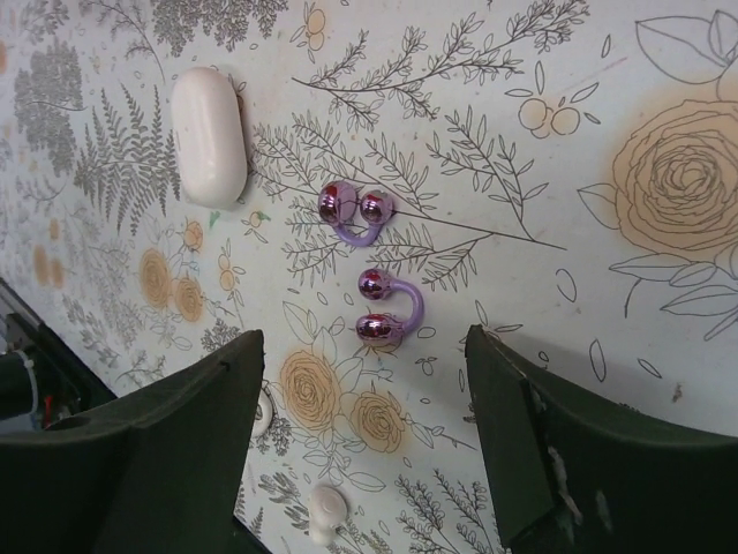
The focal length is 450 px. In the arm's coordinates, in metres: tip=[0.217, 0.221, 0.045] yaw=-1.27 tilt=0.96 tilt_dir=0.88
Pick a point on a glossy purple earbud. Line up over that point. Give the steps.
Glossy purple earbud: pixel (337, 201)
Going straight down, the gripper lands at: (410, 326)
Error right in the image ≈ -0.028 m
Error up in the image ≈ 0.046 m
Image right, in the arm's axes = (cos(yaw), sin(yaw)) = (cos(-1.27), sin(-1.27)) = (0.296, -0.955)
Image up, in the arm's axes = (-sin(yaw), cos(yaw)) = (0.955, 0.296)
Move = error right · image right + error up · image up = -0.028 · (0.296, -0.955) + 0.046 · (0.955, 0.296) = (0.036, 0.040) m
Goal = tip + move = (0.217, 0.221) + (0.036, 0.040) = (0.253, 0.261) m
Length of the move = √(0.036² + 0.040²) = 0.054 m
Lined up before moving (within 0.02 m)? 0.054 ≥ 0.02, so no
